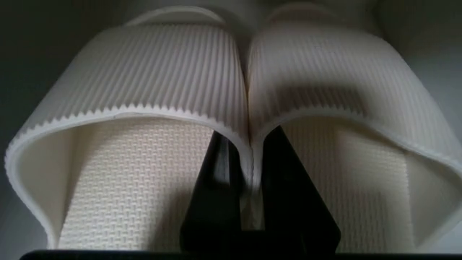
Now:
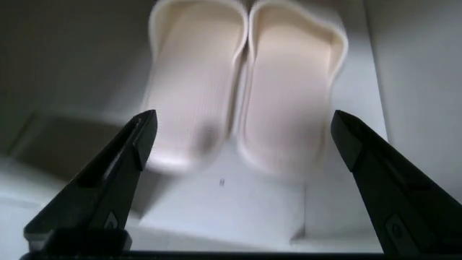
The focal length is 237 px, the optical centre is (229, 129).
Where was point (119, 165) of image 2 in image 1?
on the gripper
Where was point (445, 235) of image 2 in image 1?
on the gripper
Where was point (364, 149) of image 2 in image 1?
on the gripper
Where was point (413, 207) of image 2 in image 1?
on the gripper
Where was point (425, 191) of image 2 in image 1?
on the gripper
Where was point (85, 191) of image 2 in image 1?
on the gripper
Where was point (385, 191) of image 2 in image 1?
on the gripper
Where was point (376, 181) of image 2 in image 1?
on the gripper
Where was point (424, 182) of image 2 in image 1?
on the gripper
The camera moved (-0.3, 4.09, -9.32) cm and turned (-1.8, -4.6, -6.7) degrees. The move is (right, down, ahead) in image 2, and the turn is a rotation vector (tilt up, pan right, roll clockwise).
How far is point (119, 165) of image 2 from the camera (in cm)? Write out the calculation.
Match in image 1: it moves with the camera, so can't triangulate
Estimated depth ≈ 8.4 cm
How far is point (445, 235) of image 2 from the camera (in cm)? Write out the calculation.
Match in image 1: it moves with the camera, so can't triangulate
Estimated depth ≈ 6.2 cm
